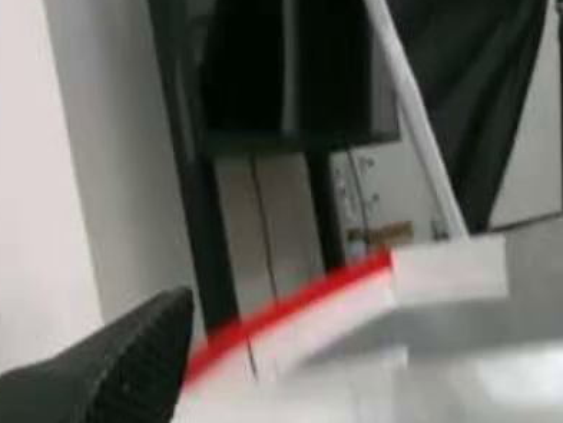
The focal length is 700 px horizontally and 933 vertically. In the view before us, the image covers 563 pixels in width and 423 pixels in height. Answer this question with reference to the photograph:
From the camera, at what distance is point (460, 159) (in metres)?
1.242

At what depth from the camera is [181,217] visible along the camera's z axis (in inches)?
42.94

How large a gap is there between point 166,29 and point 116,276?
0.819 feet

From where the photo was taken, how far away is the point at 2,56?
950 millimetres

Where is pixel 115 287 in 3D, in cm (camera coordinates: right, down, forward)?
(-20.7, 7.6, 95.2)

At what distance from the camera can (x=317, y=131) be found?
3.820 ft

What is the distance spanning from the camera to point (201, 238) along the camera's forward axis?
3.210ft

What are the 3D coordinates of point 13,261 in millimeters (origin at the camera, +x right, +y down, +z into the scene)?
(-329, 51, 954)

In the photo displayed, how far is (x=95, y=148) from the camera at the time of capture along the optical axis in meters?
0.962

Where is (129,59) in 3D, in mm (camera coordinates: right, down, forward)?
(-204, -157, 1047)

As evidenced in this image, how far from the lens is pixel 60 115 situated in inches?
36.31

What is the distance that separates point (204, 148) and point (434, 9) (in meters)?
0.527

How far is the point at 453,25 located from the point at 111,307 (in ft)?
2.288

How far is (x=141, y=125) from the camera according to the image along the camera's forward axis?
1.042 metres

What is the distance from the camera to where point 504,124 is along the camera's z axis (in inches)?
49.83
